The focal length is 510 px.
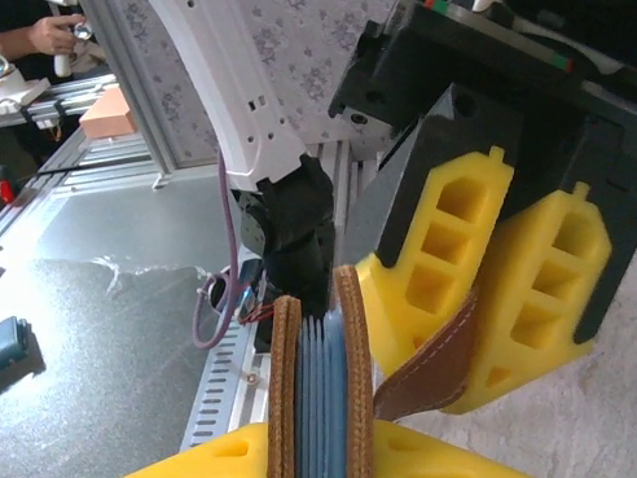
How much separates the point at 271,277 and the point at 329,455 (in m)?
0.46

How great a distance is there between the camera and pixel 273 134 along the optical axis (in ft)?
1.41

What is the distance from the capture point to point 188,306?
22.56 inches

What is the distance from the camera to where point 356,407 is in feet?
0.23

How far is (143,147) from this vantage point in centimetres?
94.6

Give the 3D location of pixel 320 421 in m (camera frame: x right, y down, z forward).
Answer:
(0.000, 0.026, 0.070)

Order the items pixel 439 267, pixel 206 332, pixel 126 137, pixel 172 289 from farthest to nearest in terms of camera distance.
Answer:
pixel 126 137 > pixel 172 289 > pixel 206 332 > pixel 439 267

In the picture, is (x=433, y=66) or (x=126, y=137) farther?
(x=126, y=137)

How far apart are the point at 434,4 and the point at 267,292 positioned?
0.44m

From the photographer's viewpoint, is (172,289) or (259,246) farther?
(172,289)

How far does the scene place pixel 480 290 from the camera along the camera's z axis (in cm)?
14.0

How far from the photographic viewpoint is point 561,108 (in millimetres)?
128

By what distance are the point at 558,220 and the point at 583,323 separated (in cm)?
2.7

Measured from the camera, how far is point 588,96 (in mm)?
128

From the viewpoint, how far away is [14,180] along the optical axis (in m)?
0.93

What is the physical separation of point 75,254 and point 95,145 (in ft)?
1.22

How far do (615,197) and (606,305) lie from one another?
2.7cm

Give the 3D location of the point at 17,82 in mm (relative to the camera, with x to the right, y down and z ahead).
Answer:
(-723, -376, 1210)

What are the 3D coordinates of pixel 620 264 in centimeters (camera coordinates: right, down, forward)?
(7.7, 0.7, 12.9)

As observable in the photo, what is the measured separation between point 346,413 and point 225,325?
464mm

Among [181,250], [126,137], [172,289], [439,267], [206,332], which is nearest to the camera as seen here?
[439,267]

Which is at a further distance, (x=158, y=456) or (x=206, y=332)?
(x=206, y=332)

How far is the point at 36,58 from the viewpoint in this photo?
1262 mm
